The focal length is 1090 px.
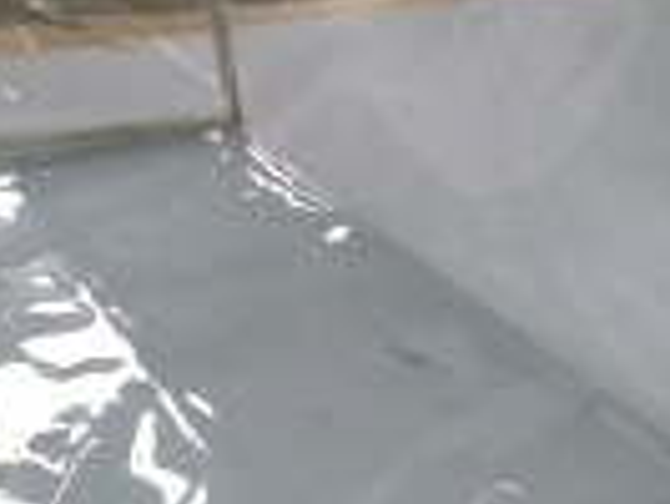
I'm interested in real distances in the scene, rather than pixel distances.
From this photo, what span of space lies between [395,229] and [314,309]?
2.42 inches

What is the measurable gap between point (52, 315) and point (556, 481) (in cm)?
13.1

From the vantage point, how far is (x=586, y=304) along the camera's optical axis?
1.040ft

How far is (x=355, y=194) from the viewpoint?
0.369 metres

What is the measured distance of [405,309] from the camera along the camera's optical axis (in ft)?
1.006

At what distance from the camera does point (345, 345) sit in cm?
28.7

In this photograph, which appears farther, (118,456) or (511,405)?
(511,405)

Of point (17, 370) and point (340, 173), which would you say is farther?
point (340, 173)

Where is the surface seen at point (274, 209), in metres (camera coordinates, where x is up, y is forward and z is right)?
(0.014, 0.354, -0.021)

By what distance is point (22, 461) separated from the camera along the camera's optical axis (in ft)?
0.755

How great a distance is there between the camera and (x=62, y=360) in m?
0.265

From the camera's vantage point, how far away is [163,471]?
233 millimetres

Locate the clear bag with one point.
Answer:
[193,395]

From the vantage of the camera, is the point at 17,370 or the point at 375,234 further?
the point at 375,234

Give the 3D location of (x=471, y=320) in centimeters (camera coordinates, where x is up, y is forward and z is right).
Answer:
(-1.8, 30.5, 3.5)

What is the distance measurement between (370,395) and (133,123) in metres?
0.176

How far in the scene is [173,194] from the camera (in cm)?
35.6

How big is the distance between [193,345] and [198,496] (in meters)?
0.059
